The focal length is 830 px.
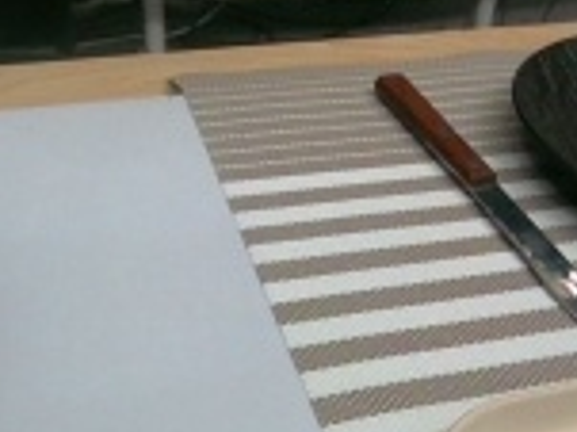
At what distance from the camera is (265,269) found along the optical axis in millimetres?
298

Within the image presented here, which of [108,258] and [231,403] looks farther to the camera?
[108,258]

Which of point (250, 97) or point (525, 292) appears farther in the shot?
point (250, 97)

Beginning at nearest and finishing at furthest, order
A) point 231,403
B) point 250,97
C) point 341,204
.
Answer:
point 231,403 → point 341,204 → point 250,97

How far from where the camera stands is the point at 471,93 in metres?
0.421

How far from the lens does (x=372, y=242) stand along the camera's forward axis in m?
0.314

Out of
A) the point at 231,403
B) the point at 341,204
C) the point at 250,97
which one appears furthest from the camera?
the point at 250,97

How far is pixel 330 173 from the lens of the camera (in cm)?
35.5

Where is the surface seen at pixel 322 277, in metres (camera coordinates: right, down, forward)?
(0.012, 0.022, 0.295)

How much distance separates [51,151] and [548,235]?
0.690 feet

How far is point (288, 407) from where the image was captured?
244 millimetres

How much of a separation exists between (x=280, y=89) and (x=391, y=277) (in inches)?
6.07

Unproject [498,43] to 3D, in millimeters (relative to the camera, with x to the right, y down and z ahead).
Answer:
(135, -110, 535)

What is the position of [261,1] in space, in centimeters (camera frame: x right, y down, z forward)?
(-7.0, -56.6, 224.6)

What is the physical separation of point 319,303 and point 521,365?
0.070 metres

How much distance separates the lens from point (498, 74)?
44.3 cm

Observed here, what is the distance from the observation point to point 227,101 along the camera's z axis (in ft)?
1.340

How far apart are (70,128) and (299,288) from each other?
0.150 m

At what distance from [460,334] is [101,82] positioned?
270mm

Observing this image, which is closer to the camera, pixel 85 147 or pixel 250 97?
pixel 85 147

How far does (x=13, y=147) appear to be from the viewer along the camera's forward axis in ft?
1.192

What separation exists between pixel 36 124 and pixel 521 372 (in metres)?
0.242

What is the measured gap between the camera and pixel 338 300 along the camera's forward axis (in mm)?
285
